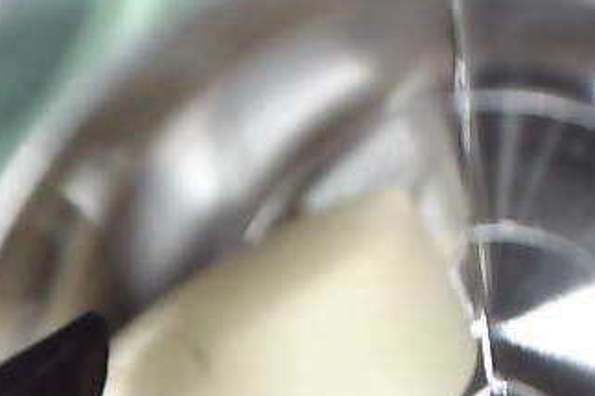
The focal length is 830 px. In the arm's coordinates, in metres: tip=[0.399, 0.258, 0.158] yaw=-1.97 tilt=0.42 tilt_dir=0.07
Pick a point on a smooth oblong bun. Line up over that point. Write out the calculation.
Smooth oblong bun: at (290, 374)
Spot straight below the gripper: (377, 338)
Error right in the picture ≈ -0.011 m
Error up in the picture ≈ -0.004 m
Picture right, in the arm's axes = (cos(yaw), sin(yaw)) = (cos(-1.97), sin(-1.97)) = (-0.389, -0.921)
Picture up, in the arm's axes = (-sin(yaw), cos(yaw)) = (0.921, -0.389)
Move = error right * picture right + error up * picture up = -0.011 * (-0.389, -0.921) + (-0.004) * (0.921, -0.389) = (0.001, 0.012) m
Target = tip + move = (0.399, 0.258) + (0.001, 0.012) = (0.400, 0.270) m
Length of the move = sqrt(0.001^2 + 0.012^2) = 0.012 m
Lined up to begin with (within 0.02 m)? 0.012 < 0.02, so yes
